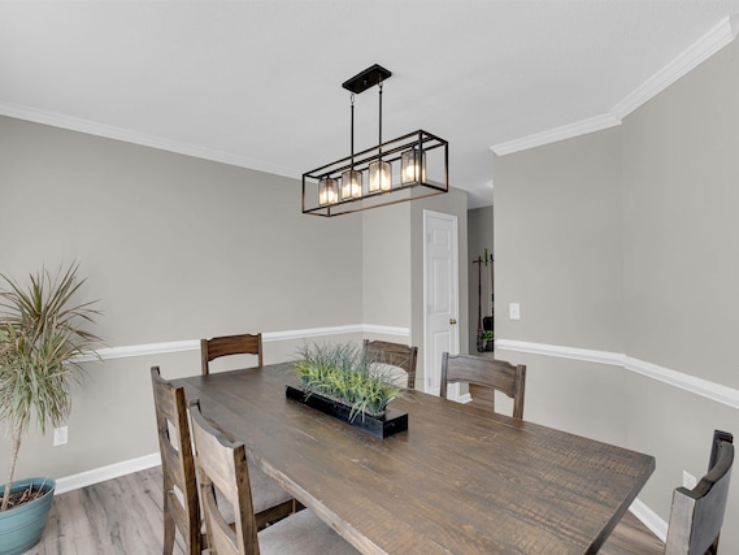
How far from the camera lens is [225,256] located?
129 inches

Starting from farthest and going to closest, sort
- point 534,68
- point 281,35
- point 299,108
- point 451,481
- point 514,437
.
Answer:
point 299,108
point 534,68
point 281,35
point 514,437
point 451,481

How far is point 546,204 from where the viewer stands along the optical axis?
288 cm

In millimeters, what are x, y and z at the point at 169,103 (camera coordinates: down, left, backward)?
(-1067, 1229, -2326)

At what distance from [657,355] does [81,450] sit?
363 cm

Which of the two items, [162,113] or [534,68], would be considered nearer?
[534,68]

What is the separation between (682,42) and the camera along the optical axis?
181cm

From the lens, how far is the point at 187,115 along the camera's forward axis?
2.49 meters

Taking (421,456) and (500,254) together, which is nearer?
(421,456)

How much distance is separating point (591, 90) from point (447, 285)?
2.54m

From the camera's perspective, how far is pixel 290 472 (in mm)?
1131

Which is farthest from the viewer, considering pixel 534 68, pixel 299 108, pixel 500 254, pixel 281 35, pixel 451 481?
pixel 500 254

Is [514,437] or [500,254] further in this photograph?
[500,254]

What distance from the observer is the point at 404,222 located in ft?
13.2

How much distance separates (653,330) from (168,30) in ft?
9.43

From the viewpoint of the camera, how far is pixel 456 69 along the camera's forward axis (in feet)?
6.57

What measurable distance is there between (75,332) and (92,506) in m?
1.09

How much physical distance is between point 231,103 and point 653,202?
8.29 feet

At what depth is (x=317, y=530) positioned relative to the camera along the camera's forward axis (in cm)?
126

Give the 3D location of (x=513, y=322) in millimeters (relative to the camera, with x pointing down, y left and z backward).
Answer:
(359, -1135, -3078)

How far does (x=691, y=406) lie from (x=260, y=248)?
124 inches

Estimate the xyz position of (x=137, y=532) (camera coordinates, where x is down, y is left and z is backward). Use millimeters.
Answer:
(1417, 1297, -2107)

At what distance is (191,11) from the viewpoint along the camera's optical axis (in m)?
1.54
